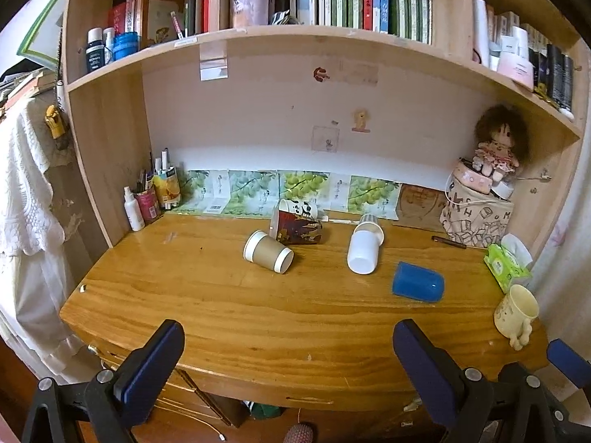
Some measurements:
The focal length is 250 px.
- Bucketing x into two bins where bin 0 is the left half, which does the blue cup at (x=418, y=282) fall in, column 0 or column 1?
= column 1
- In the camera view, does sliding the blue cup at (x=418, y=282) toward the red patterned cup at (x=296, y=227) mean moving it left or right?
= left
